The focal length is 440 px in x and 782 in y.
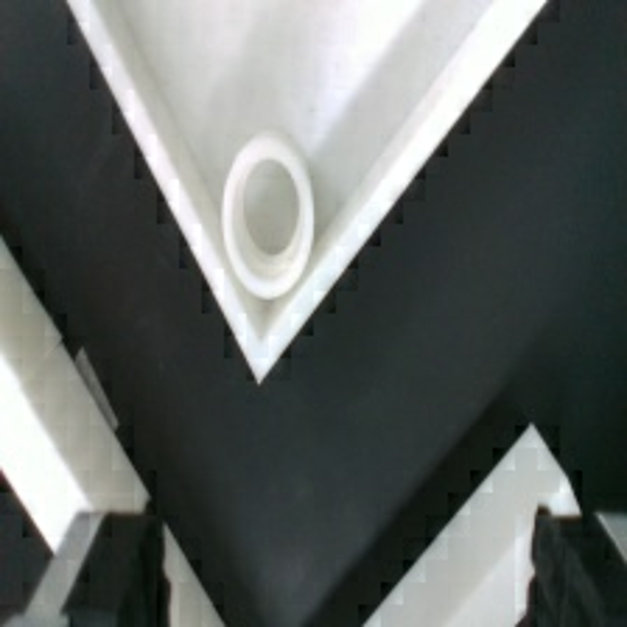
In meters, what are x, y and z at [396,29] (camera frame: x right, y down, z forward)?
(0.031, -0.062, 0.175)

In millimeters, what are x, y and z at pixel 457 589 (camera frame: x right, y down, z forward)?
(59, 67, 187)

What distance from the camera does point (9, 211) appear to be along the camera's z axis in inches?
7.01

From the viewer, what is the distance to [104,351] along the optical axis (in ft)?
0.622

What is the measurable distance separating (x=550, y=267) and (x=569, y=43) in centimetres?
5.2

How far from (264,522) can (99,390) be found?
0.080 m

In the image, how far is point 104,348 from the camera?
0.189 meters

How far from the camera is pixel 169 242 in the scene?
7.21 inches

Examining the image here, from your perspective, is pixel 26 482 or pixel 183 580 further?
pixel 183 580

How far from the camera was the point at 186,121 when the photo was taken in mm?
176

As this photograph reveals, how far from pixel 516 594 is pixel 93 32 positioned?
7.75 inches

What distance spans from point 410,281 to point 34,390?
0.149 meters

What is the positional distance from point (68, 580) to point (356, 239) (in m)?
0.108

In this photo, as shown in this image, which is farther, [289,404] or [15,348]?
[289,404]

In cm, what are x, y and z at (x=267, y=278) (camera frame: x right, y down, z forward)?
(-1.9, -0.6, 16.3)

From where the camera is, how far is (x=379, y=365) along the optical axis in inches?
7.71

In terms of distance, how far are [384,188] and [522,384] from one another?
0.094 meters

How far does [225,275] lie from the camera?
15.8cm

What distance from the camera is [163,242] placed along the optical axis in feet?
0.600

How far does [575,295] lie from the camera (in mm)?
195

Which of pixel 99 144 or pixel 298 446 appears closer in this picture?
pixel 99 144
